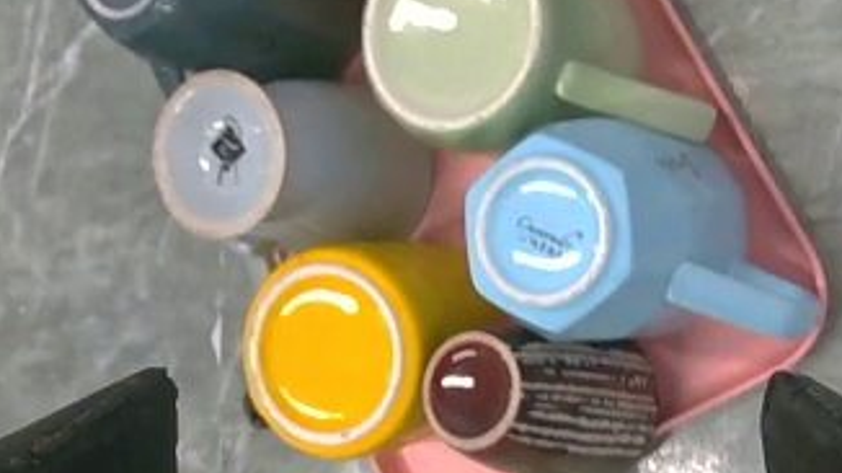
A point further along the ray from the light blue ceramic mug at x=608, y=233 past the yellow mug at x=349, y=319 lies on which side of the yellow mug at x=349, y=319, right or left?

left

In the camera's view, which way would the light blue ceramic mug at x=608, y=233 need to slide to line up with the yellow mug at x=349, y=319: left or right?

left

